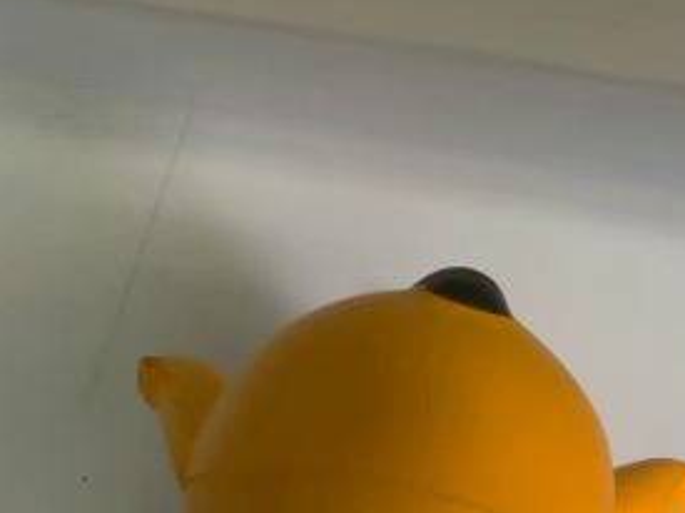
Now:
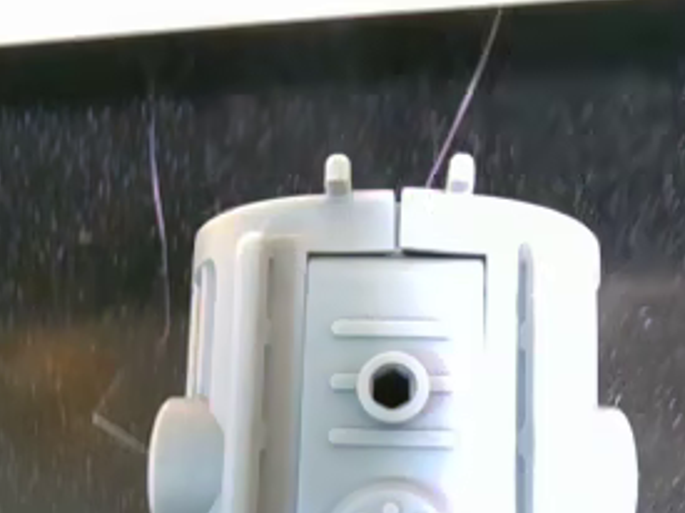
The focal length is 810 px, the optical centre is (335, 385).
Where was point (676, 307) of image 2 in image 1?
out of view
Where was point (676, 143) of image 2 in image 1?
out of view
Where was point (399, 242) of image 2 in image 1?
moved
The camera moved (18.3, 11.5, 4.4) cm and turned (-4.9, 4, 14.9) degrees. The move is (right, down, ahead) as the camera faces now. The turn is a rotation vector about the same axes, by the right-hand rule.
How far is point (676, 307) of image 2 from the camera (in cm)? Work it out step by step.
Match in image 1: out of view, so can't triangulate
Depth by eye ≈ 24.4 cm
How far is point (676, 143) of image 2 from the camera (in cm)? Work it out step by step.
Match in image 1: out of view, so can't triangulate
Depth by eye ≈ 26.4 cm
